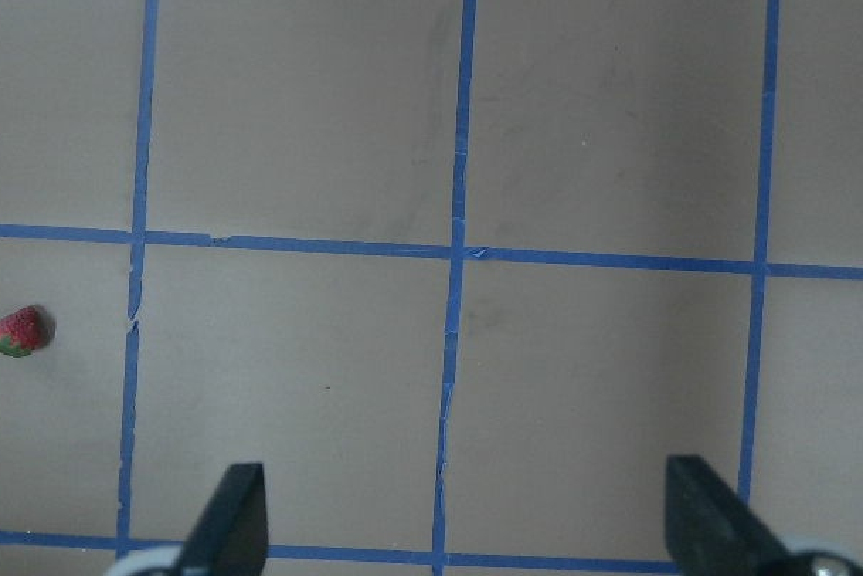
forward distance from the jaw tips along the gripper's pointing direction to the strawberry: 0.31 m
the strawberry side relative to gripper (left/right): Left
